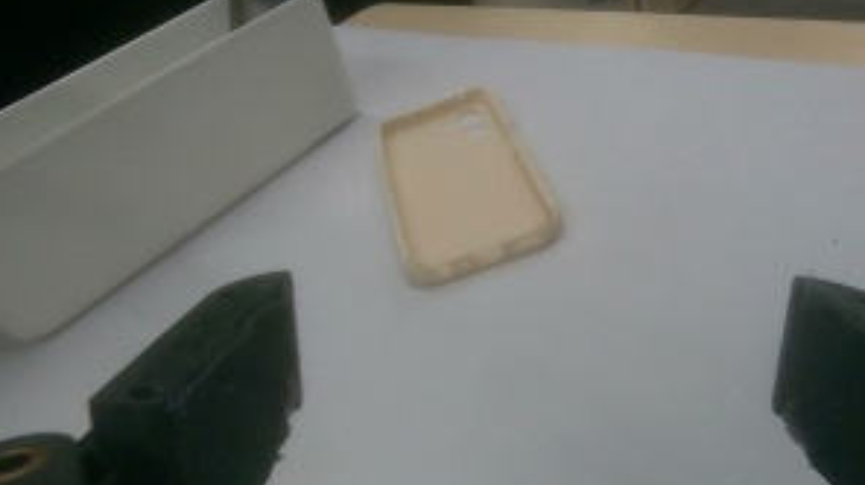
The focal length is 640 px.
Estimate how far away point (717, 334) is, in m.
0.247
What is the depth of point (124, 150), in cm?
35.2
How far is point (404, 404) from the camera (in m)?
0.262
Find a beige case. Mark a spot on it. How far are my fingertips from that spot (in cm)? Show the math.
Where the fingertips would meet: pixel (528, 300), depth ≈ 11.2 cm
Beige case: pixel (471, 208), depth ≈ 34.7 cm
Ahead = object depth - fingertip depth = 34.7 - 11.2 = 23.5 cm
Right of the fingertips ≈ -1.2 cm
Down from the fingertips ≈ -3.6 cm
Distance = √(ahead² + right² + down²) = √(23.5² + (-1.2)² + (-3.6)²) = 23.8 cm
